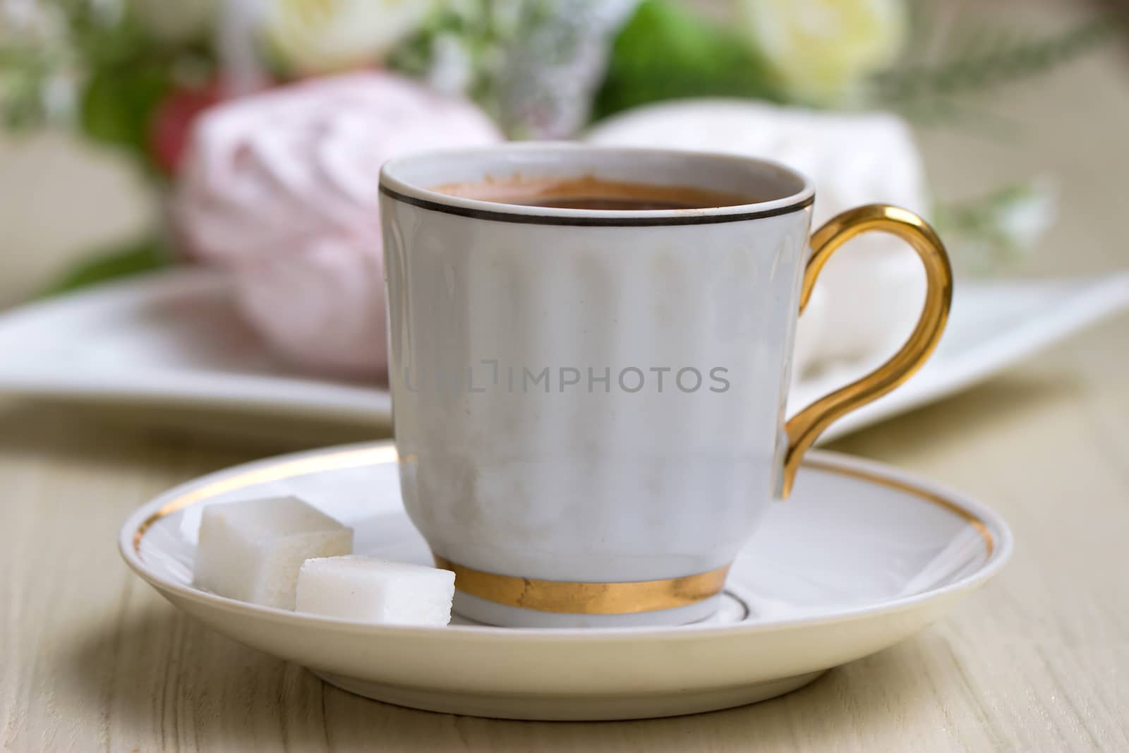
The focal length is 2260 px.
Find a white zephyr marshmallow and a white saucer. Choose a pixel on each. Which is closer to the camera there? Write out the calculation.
White zephyr marshmallow: pixel (841, 181), depth ≈ 43.7 cm
White saucer: pixel (728, 660), depth ≈ 29.0 cm
Depths: 29.0 < 43.7
Answer: white saucer
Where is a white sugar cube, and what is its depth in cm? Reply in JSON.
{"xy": [376, 591], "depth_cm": 29.8}
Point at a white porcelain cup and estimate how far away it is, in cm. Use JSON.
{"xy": [607, 374], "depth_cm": 30.5}
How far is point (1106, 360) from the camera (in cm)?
51.3
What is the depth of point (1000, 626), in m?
0.353
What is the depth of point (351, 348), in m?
0.443
